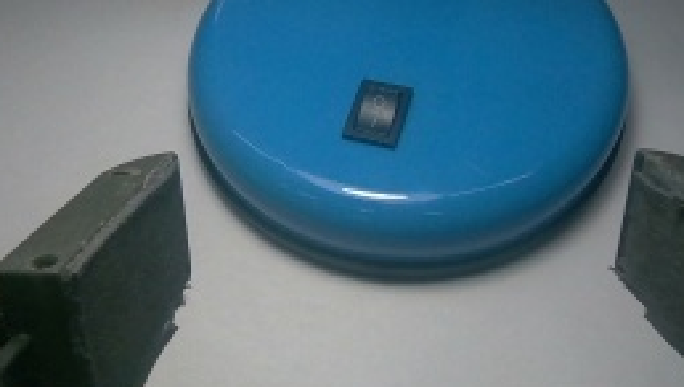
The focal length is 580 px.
- I'd like to know the distance between the small black rocker switch at pixel (x=377, y=112) and point (x=430, y=319).
- 5.9 centimetres.
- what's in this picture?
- it shows a shiny blue rounded object with a black rocker switch on top, on a pale surface, with a dark gripper jaw on either side.
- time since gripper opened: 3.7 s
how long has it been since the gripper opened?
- it's been 3.7 seconds since the gripper opened.
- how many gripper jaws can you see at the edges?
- two gripper jaws
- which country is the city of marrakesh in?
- marrakesh is in morocco.
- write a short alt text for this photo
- a glossy blue round base with a black rocker switch sits between two dark gripper jaws.
- please estimate depth for point (x=141, y=72)
- 20.8 centimetres.
- How far back from the lens is the small black rocker switch at pixel (x=377, y=112)?
- 16.0 centimetres.
